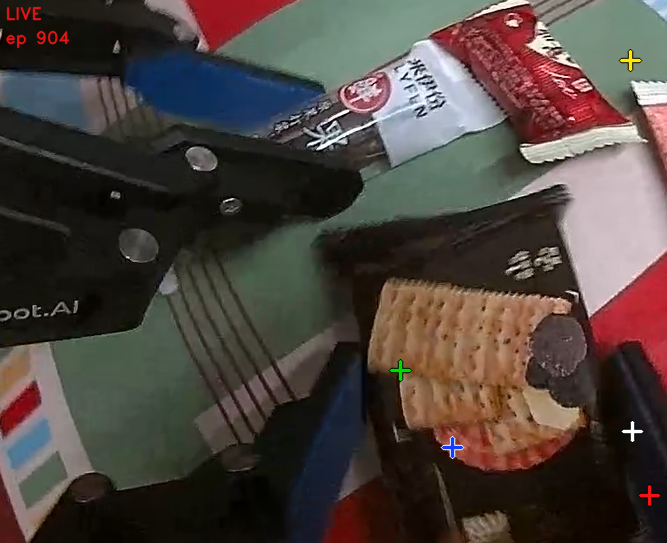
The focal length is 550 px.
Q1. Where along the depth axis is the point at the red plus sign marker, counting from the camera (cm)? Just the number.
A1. 7.3

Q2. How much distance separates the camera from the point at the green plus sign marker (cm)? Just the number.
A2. 11.2

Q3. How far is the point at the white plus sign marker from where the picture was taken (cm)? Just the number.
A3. 8.6

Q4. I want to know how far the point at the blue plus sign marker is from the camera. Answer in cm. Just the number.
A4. 10.5

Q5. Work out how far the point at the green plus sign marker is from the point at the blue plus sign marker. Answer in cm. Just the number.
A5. 1.9

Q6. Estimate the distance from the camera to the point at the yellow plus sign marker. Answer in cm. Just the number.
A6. 13.8

